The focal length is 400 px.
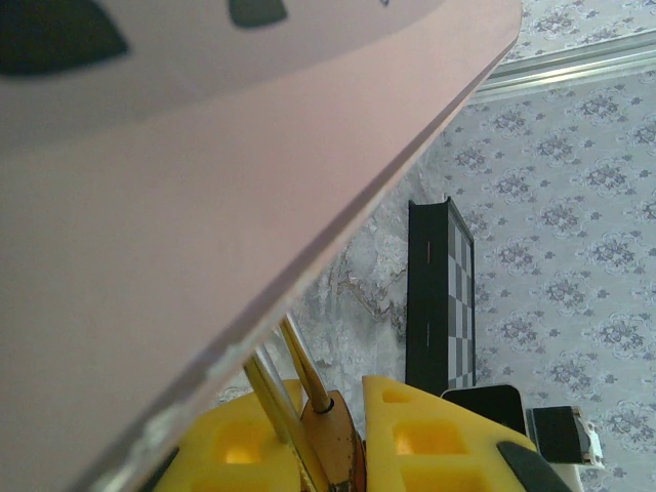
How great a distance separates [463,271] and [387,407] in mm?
421

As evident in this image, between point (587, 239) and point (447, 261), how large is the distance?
0.331 meters

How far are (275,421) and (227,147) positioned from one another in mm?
43

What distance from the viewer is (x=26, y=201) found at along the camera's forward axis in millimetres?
32

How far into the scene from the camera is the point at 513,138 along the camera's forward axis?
2.187 feet

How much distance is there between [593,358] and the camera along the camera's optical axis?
0.553 m

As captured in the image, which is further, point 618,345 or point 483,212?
point 483,212

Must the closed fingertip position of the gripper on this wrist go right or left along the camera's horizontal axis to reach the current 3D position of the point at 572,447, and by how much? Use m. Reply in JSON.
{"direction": "right", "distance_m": 0.103}

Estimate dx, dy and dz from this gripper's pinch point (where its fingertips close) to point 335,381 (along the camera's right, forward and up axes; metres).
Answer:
(0.000, 0.159, -0.050)

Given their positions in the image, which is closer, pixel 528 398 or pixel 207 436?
pixel 207 436

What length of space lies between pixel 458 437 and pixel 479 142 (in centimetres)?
69.7

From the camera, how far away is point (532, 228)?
2.051 ft

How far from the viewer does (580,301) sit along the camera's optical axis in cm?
57.5

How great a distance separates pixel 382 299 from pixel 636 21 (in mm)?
578

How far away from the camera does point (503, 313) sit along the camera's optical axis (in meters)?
0.616

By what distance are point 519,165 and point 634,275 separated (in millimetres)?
231

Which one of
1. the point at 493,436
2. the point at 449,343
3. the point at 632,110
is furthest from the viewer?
the point at 632,110

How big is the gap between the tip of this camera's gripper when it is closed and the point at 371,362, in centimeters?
22.4

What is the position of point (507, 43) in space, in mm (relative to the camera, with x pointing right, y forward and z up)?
(52, 119, 61)

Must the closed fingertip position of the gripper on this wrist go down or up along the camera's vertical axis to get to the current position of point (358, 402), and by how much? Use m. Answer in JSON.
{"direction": "down", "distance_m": 0.075}

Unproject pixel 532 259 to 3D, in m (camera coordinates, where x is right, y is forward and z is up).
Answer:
(0.307, 0.616, -0.020)

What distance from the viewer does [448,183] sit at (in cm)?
69.8

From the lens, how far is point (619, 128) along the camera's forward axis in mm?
599

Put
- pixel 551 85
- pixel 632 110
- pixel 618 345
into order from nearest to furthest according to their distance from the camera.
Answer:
1. pixel 618 345
2. pixel 632 110
3. pixel 551 85

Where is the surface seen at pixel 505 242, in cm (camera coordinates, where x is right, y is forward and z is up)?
(27.5, 63.7, 0.7)

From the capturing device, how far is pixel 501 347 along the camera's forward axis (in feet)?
1.988

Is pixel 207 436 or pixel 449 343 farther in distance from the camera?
pixel 449 343
